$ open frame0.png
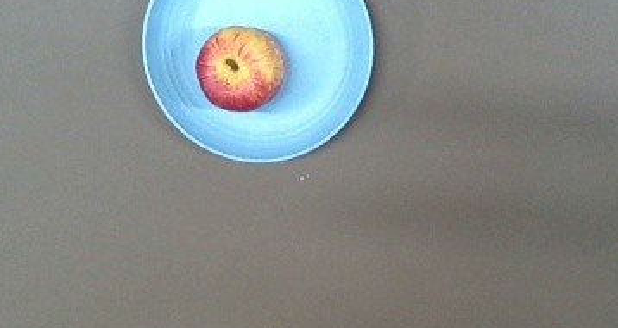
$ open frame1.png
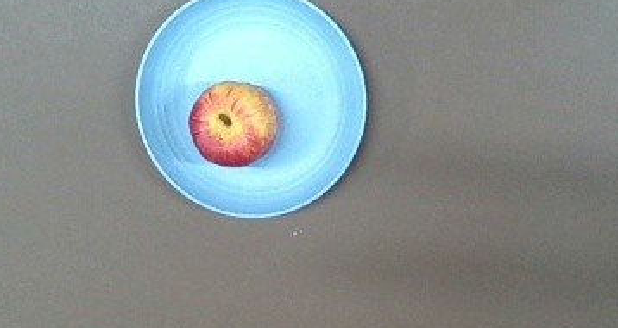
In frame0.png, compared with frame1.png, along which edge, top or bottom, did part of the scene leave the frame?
top
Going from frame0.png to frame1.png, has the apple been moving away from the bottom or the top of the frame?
the top
